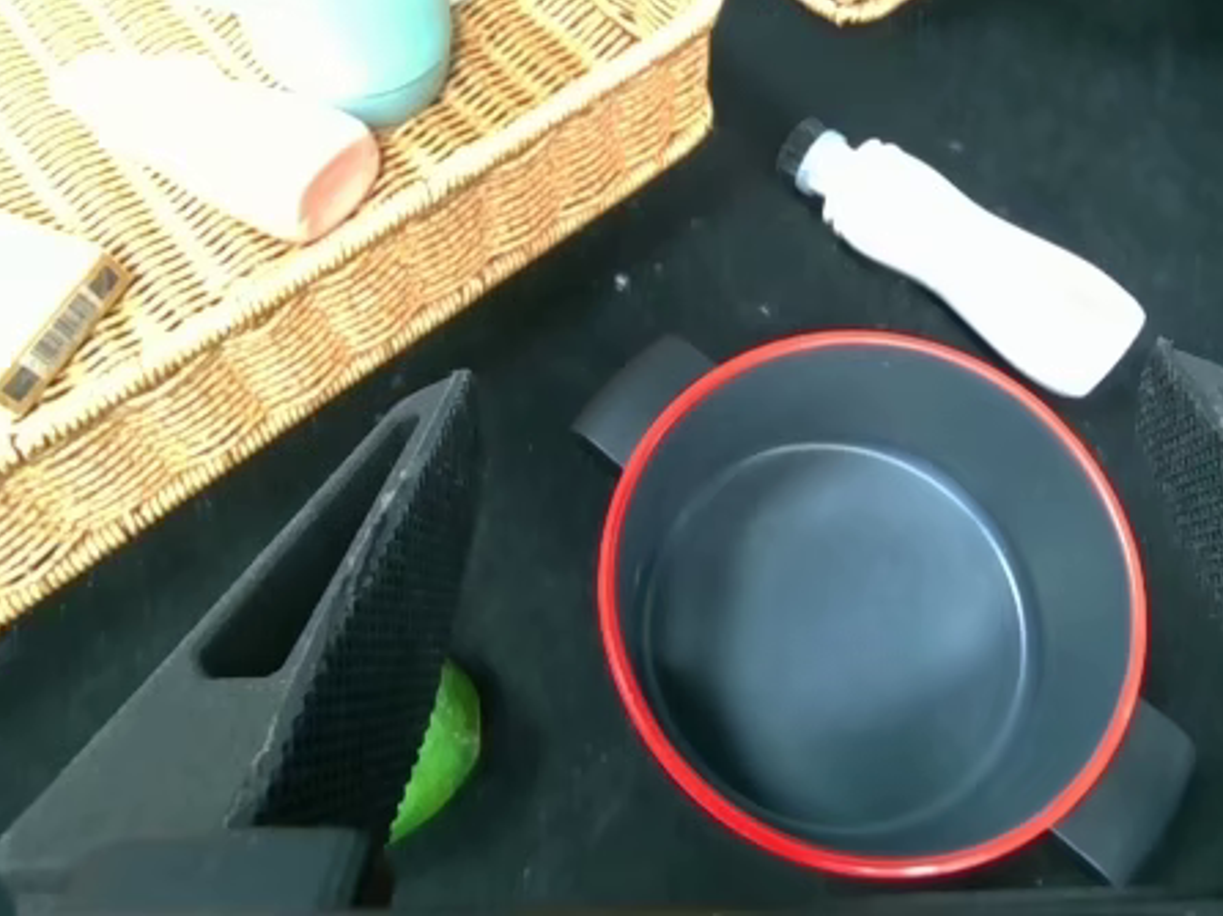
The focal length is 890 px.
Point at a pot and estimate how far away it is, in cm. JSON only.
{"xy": [873, 601], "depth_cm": 30.0}
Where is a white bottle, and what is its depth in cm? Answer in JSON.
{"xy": [977, 253], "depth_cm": 32.4}
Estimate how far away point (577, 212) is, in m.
0.35
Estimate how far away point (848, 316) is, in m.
0.35
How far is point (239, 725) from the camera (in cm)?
7.0
